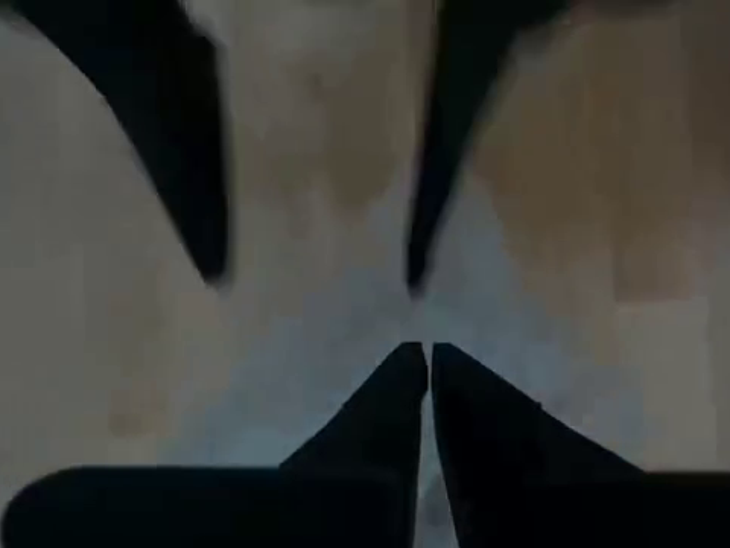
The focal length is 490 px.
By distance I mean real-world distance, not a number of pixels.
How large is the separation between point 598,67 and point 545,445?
22.0 centimetres

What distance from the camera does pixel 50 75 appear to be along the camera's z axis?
0.740ft

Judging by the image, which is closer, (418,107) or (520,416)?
(520,416)

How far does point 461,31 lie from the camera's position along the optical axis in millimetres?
98

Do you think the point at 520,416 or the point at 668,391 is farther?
the point at 668,391

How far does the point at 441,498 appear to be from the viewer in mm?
216

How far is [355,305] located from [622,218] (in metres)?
0.129

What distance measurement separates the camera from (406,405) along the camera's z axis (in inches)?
2.87

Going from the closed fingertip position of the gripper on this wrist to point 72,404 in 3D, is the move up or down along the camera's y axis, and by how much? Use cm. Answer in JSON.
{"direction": "down", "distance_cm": 3.8}

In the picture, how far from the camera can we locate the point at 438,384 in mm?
90

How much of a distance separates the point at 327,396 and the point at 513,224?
0.373ft

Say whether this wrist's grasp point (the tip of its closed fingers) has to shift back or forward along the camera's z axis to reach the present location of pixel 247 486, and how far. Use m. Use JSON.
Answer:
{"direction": "back", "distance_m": 0.074}

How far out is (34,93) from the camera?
22.5cm

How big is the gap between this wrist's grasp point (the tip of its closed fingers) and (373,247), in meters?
0.117

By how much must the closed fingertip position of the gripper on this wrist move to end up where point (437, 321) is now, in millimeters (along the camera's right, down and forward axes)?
(19, 2, 111)

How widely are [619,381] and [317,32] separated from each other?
0.690ft

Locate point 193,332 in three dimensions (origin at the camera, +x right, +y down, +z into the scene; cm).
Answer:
(-7.6, 2.6, 22.0)

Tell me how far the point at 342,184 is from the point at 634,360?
0.506ft

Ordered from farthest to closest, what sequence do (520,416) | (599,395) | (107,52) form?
(599,395) → (107,52) → (520,416)

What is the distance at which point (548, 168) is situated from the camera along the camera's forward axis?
0.224 metres

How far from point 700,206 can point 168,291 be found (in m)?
0.246

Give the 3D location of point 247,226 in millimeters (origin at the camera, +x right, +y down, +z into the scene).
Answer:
(-53, -21, 222)

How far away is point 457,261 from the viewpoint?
222mm

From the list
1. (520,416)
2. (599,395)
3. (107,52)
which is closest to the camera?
(520,416)

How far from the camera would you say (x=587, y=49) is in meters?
0.226

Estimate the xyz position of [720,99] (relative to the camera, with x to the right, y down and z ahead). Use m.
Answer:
(0.167, -0.082, 0.225)

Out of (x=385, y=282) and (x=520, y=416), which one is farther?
(x=385, y=282)
